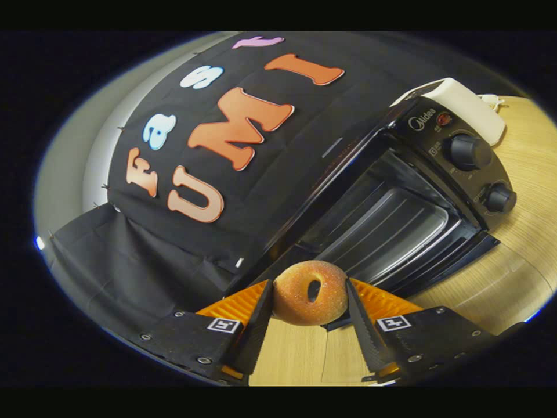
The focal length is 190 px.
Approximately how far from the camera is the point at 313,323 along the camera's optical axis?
0.112 m

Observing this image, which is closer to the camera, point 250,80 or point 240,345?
point 240,345

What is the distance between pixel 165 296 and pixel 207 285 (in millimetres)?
254

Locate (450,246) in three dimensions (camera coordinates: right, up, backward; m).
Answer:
(0.152, -0.038, -0.114)

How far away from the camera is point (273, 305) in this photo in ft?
0.411

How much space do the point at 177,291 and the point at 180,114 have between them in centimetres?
92.9

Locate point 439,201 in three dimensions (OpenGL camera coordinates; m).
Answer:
(0.139, 0.009, -0.122)

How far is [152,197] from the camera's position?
0.813 meters

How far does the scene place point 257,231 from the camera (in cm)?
81.1

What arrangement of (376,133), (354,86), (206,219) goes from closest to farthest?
(376,133), (354,86), (206,219)

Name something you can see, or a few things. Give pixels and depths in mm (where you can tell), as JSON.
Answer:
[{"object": "white box", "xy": [470, 104]}, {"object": "wooden table", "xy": [536, 233]}, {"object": "black toaster oven", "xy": [427, 174], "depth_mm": 104}, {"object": "sugared ring doughnut", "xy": [294, 299]}, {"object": "ribbed metal tray", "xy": [386, 229]}]

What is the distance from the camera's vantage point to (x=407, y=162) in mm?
111

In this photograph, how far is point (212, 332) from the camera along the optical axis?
0.064 m

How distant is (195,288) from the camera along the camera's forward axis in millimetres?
845

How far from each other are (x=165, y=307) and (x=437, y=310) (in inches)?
39.13

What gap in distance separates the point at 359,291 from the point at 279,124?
0.630 meters

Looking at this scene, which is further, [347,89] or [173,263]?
[173,263]

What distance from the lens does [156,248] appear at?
0.874 m
